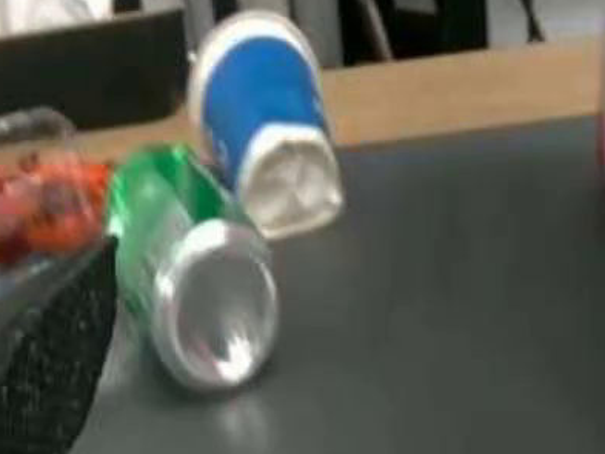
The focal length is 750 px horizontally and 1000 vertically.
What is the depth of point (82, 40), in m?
0.714
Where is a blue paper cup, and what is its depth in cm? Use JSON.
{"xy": [254, 100], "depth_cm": 46.1}
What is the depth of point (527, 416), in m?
0.293
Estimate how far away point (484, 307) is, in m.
0.364
